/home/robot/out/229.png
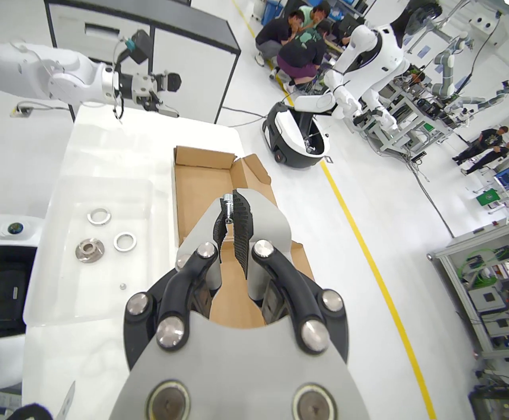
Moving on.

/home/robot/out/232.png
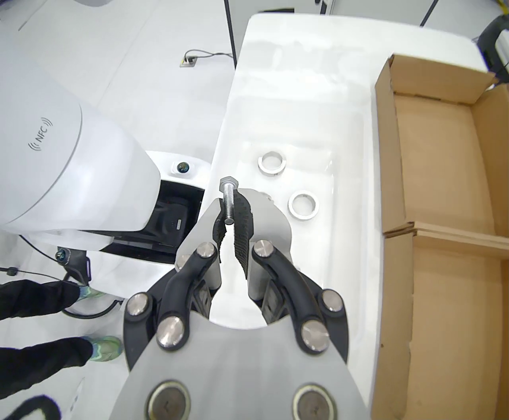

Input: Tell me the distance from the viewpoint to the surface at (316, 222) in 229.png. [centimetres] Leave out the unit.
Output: 178.0
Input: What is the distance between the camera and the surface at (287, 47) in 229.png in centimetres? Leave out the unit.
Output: 257.3
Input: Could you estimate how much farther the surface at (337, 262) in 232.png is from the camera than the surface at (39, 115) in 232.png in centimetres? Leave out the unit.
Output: 9.2
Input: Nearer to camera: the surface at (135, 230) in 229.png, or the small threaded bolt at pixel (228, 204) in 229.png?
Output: small threaded bolt at pixel (228, 204) in 229.png
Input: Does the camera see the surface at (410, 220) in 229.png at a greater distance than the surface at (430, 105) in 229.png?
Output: No
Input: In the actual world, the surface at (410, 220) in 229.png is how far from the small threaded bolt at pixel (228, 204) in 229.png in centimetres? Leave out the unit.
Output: 329.2
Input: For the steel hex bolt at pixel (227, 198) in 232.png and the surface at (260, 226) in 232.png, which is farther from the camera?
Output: steel hex bolt at pixel (227, 198) in 232.png
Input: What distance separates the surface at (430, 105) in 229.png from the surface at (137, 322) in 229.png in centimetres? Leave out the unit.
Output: 456.7
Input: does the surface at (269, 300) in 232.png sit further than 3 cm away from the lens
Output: Yes
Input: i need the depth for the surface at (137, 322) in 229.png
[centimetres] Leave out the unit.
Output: 6.5
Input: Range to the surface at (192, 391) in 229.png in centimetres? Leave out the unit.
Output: 4.6
